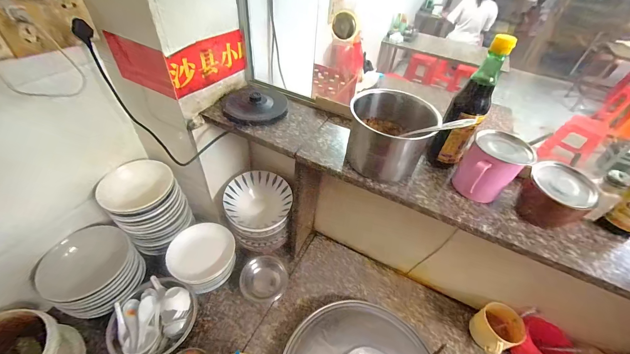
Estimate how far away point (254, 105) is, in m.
0.620
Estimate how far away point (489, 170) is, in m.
0.407
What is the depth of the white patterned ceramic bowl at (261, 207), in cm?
77.5
